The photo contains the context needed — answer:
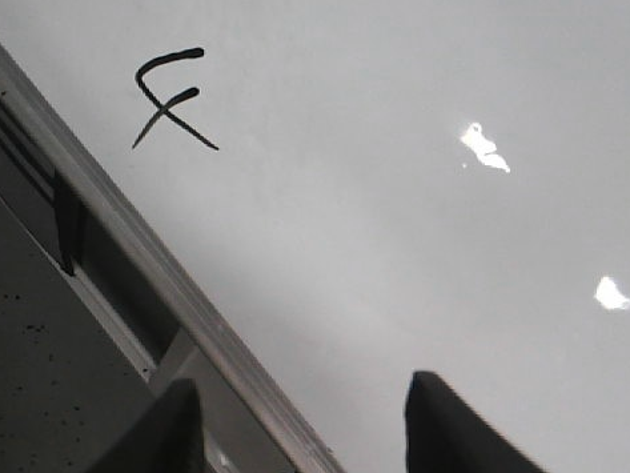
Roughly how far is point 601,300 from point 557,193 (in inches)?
1.81

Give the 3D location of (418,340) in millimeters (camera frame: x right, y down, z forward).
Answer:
(47, 47, 292)

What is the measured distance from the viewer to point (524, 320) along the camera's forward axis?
0.898ft

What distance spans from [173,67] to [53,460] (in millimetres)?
890

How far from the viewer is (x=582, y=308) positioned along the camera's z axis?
26.4 centimetres

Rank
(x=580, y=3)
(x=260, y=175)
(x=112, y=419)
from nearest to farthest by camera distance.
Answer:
(x=580, y=3) < (x=260, y=175) < (x=112, y=419)

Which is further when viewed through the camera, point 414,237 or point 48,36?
point 48,36

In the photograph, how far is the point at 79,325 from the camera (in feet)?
3.604

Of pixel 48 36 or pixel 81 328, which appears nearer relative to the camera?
pixel 48 36

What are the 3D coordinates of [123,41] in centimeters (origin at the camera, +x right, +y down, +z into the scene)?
(-9.3, -9.4, 31.8)

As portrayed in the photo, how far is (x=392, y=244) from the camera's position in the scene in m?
0.289

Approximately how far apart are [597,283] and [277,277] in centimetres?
14.0

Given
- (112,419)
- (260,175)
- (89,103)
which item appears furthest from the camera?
(112,419)

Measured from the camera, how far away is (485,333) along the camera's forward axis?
0.281m

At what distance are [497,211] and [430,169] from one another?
0.032 meters

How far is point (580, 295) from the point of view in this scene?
26.4 centimetres

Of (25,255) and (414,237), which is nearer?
(414,237)

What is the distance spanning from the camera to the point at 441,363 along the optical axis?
0.290 m

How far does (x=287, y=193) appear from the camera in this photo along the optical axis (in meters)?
0.302

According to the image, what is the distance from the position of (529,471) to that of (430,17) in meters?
0.219

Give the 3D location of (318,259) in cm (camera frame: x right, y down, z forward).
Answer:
(0.2, 1.1, 30.3)

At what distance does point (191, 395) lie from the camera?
10.4 cm

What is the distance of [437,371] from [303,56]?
0.497 ft
